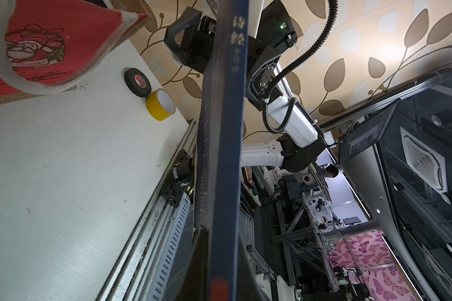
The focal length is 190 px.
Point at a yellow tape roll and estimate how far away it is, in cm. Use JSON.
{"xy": [160, 104], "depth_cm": 57.8}
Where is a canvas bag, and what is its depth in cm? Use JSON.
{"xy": [33, 37], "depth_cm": 23.1}
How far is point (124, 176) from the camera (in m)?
0.427
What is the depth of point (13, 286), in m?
0.232
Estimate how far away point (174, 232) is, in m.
0.481
